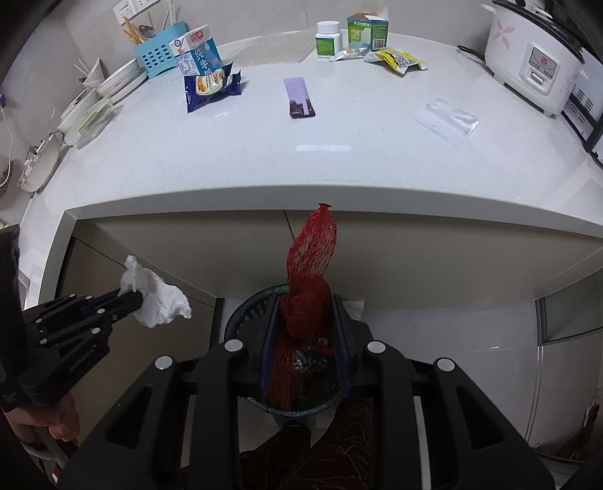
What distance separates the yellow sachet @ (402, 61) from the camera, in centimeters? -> 24.6 centimeters.
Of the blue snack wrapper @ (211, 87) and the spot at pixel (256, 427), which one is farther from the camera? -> The spot at pixel (256, 427).
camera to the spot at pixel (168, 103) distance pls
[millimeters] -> 301 millimeters.
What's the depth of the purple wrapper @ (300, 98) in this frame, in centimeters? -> 23.4 centimeters.
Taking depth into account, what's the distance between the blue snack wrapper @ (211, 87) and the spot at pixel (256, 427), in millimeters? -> 1159 millimeters.
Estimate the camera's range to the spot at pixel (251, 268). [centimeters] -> 47.4 centimeters.
